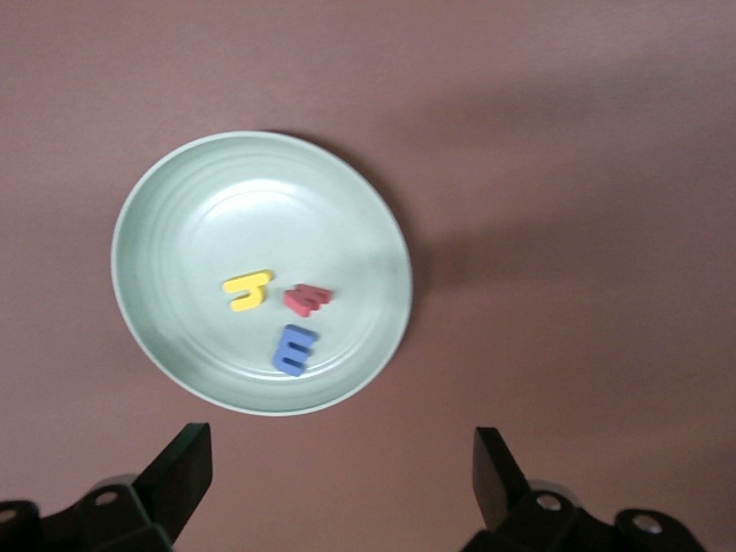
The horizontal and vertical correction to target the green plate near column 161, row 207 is 12.8 cm to the left and 9.9 cm up.
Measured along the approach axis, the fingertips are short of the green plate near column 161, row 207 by 13.7 cm.
